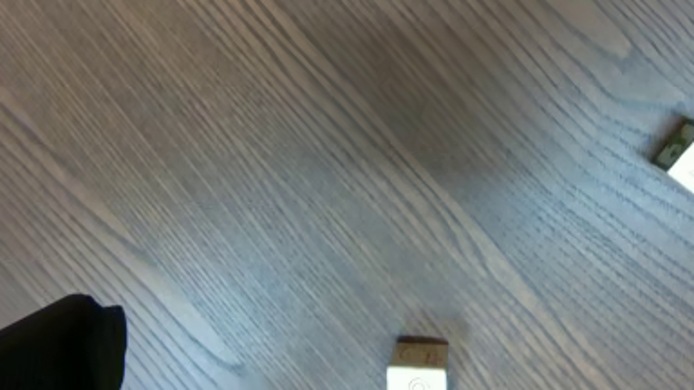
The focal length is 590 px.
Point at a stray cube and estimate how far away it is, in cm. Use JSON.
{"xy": [416, 372], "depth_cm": 30.1}
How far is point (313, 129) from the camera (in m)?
0.326
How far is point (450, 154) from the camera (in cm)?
31.6
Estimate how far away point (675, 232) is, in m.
0.302
